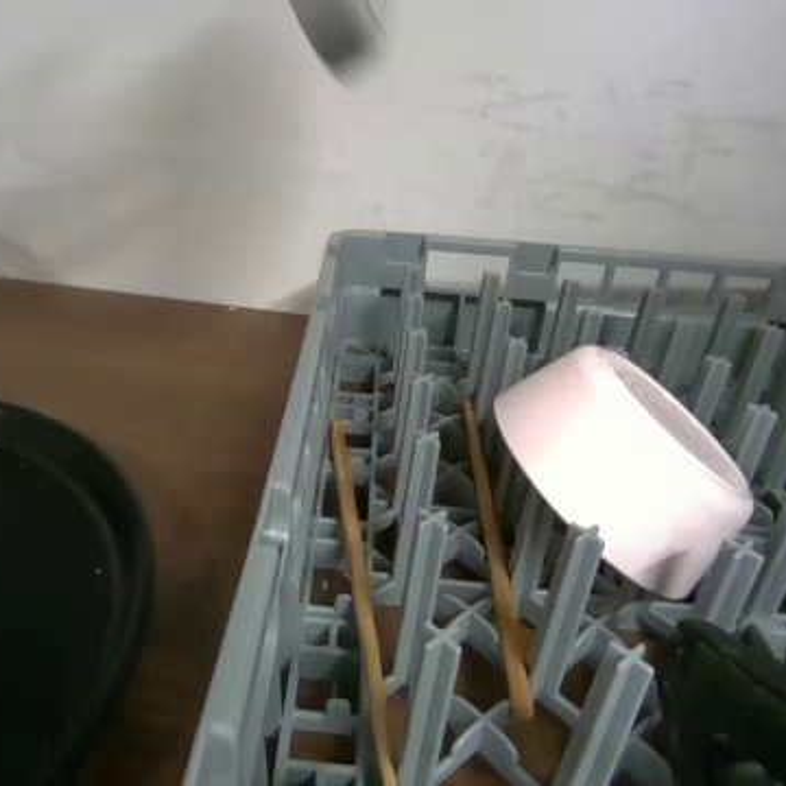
Q: Left or right of the gripper: the stick seen at (376, 708)?
A: right
Q: The stick seen at (376, 708) — how far ahead of the fingertips along the approach axis? Measure in centimeters. Spell it out.
A: eleven centimetres
Q: Using the camera on my hand, how far up or down is the stick seen at (376, 708) from where I point? Measure in centimeters. Spell it out.
A: down: fourteen centimetres
